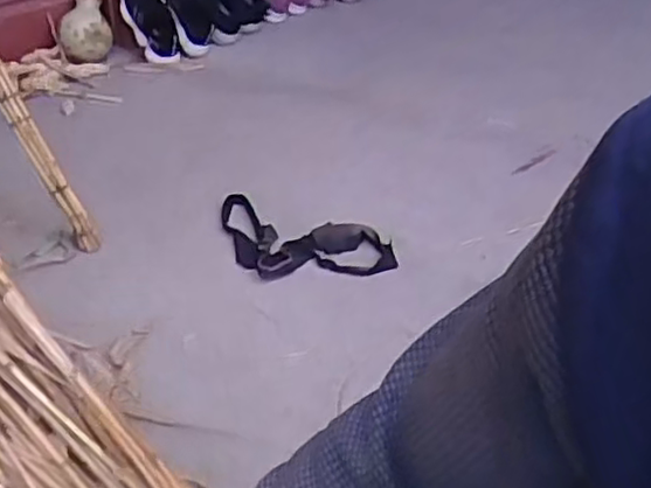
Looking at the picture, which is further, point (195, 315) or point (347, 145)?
point (347, 145)

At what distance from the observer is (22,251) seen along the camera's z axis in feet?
4.496

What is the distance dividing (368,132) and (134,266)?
0.665 m

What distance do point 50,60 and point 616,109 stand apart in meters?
1.425

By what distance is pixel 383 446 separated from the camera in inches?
17.86

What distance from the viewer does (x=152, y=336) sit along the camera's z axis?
122.5 cm

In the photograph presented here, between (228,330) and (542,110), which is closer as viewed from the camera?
(228,330)

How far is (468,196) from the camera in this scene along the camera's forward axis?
159.9 centimetres

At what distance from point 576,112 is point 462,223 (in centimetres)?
63.9

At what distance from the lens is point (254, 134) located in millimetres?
1742

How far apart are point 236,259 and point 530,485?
107.1 centimetres

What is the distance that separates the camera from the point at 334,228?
1466mm

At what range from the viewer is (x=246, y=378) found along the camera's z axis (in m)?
1.159

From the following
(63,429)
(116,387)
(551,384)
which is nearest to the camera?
(551,384)

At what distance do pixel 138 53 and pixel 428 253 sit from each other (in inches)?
40.41

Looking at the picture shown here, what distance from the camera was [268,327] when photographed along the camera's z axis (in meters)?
1.258

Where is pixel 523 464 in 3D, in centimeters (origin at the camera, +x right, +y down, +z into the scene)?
(8.3, 9.3, 33.4)

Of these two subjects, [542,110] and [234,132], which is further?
[542,110]

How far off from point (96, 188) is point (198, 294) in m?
0.392

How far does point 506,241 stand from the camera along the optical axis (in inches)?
54.39

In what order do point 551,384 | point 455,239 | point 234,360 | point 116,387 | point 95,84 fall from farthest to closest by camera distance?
point 95,84 → point 455,239 → point 234,360 → point 116,387 → point 551,384

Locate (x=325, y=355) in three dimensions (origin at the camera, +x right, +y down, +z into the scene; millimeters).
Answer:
(0, 168, 1185)

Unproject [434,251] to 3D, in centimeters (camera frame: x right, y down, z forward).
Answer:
(19.8, 1.4, 144.1)
